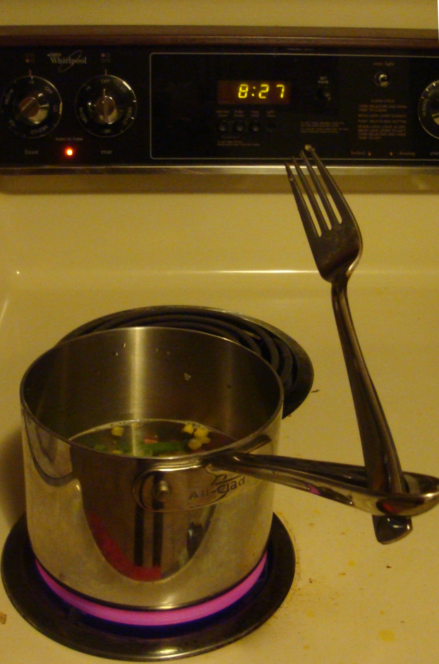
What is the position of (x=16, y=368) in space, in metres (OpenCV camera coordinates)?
(-0.19, 0.03, 0.61)

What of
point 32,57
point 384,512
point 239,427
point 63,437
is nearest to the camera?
point 384,512

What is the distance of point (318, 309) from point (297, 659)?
1.38 feet

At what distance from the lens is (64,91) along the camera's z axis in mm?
637

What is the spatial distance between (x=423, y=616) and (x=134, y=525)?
0.18 metres

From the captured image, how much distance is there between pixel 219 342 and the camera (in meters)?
0.48

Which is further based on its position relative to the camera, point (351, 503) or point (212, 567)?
point (212, 567)

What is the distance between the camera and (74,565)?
0.36 meters

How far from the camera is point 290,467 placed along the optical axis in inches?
11.5

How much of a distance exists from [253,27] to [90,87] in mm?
171

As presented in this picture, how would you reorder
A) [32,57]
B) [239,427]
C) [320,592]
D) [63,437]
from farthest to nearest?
[32,57] → [239,427] → [320,592] → [63,437]

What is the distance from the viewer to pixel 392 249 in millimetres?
759

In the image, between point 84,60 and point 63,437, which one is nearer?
point 63,437

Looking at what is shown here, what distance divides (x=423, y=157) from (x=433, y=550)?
1.37 ft

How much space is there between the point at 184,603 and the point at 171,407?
0.64 ft

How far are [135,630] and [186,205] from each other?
467 millimetres

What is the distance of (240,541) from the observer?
0.36 m

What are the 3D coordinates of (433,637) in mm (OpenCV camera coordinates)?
(117, 168, 362)

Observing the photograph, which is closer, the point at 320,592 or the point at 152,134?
the point at 320,592

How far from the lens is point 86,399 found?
509 millimetres

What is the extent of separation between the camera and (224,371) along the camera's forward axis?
485 millimetres

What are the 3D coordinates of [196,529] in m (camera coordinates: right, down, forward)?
(-0.01, 0.10, 0.34)

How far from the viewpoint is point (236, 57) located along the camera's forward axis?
25.2 inches
